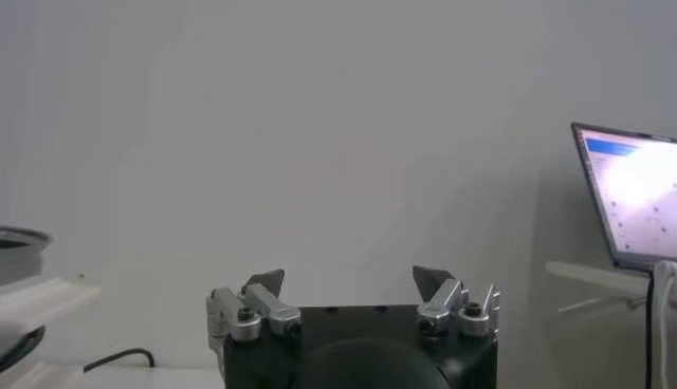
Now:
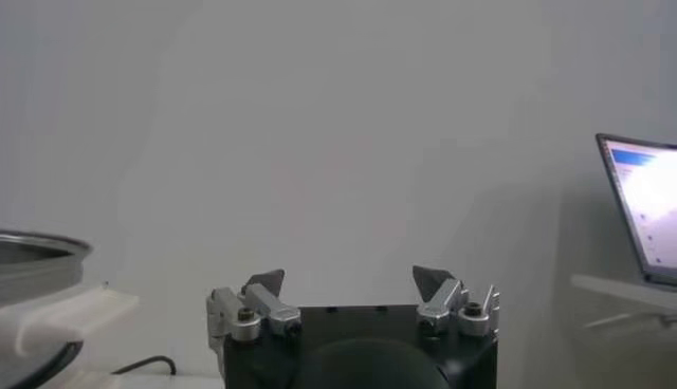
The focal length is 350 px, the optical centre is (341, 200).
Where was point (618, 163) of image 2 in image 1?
[592, 152]
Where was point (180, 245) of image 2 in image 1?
[156, 237]
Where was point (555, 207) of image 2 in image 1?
[532, 196]
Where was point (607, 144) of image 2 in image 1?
[582, 133]
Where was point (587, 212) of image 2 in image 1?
[563, 201]
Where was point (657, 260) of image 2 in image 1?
[626, 246]
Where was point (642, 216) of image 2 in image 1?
[613, 203]
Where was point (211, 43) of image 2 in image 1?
[184, 30]
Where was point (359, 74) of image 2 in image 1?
[337, 62]
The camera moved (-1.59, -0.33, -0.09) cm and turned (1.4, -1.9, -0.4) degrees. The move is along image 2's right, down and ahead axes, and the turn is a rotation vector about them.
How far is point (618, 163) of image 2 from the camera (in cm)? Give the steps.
Match in image 1: (592, 152)
Lens distortion: small
Corrected for the turn = (592, 152) rotated by (-1.4, 1.9, 0.4) degrees = (610, 161)
Parallax in x = 610 − 618 = -8 px, too small to triangulate
Depth ≈ 55.9 cm
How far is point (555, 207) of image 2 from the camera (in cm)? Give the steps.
Match in image 1: (532, 196)
Lens distortion: small
Corrected for the turn = (532, 196) rotated by (-1.4, 1.9, 0.4) degrees = (547, 206)
Parallax in x = 547 − 555 = -8 px, too small to triangulate
Depth ≈ 62.7 cm
